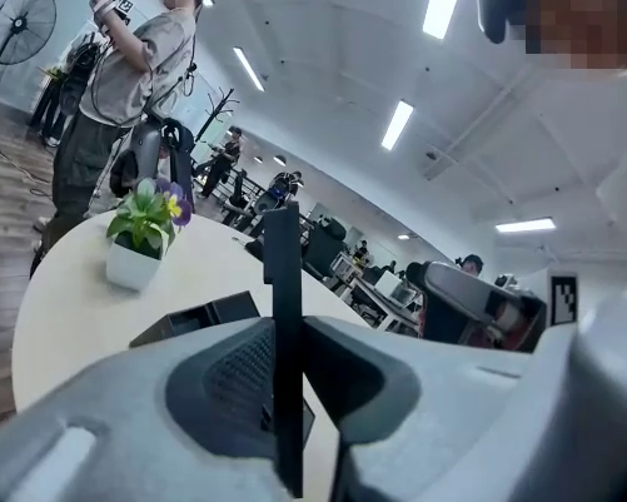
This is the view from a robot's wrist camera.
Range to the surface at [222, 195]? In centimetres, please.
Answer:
448.4 cm.
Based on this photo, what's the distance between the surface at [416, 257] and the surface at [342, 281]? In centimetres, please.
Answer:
483.6 cm.
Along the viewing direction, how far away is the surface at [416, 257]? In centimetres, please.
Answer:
592.3 cm.
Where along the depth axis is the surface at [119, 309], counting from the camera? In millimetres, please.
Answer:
159 mm.
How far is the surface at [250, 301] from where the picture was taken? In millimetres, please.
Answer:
225 mm.
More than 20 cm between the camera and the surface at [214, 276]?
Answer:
Yes.
